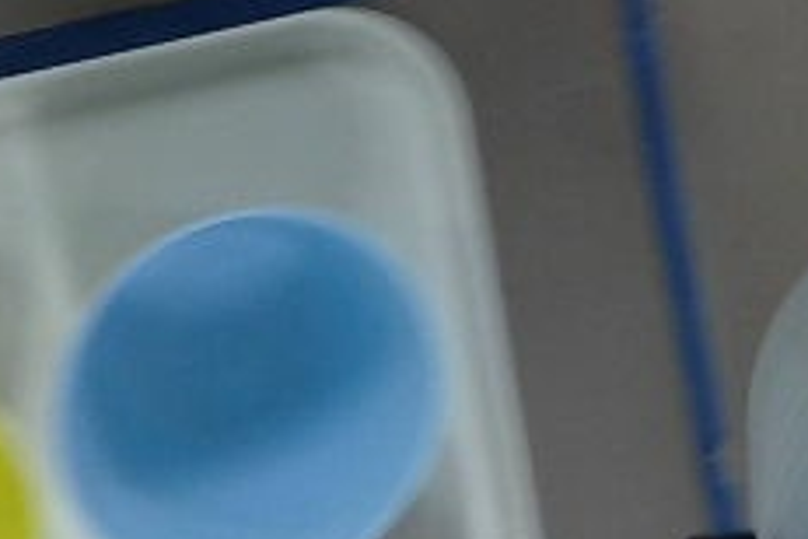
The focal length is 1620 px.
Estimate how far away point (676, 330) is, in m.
0.486
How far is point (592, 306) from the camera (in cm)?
47.4
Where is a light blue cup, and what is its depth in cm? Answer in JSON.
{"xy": [257, 383], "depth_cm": 39.6}
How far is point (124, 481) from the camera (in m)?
0.370
